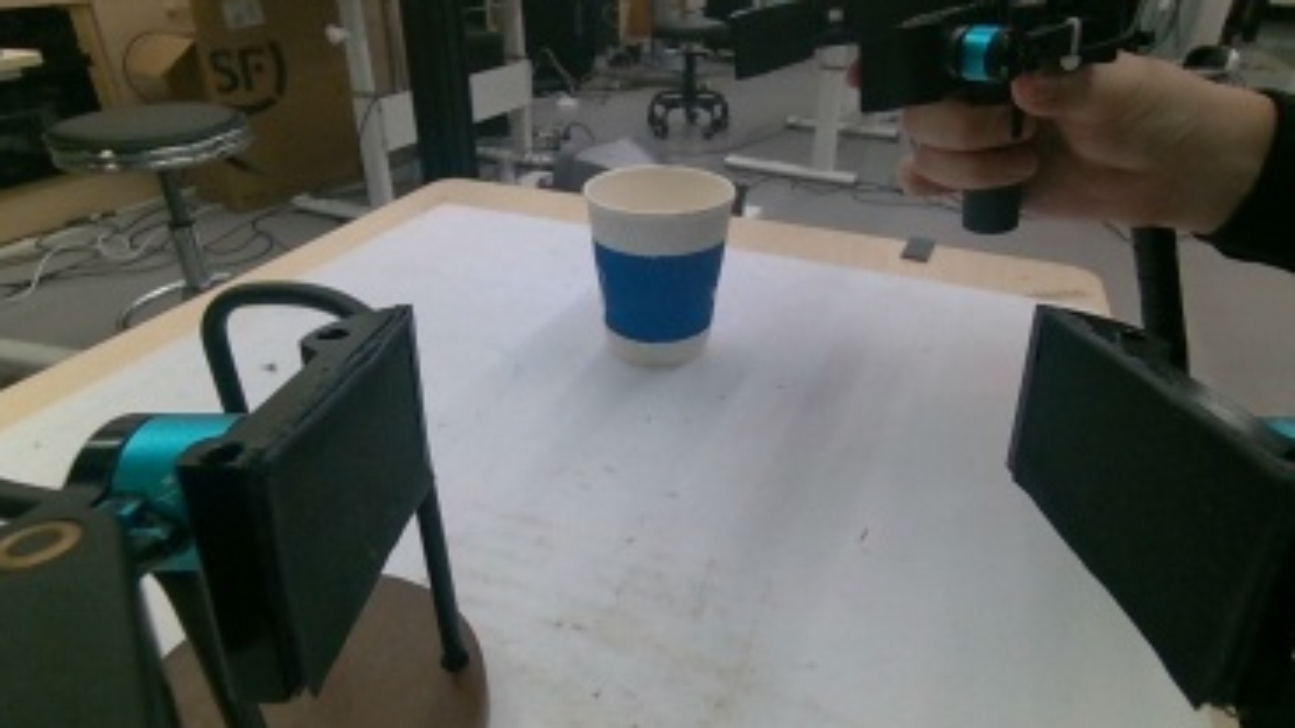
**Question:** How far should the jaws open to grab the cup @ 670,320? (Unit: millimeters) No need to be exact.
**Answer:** 63

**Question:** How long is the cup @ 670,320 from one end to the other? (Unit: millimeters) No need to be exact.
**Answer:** 109

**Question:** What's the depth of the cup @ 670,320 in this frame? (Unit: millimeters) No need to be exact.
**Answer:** 400

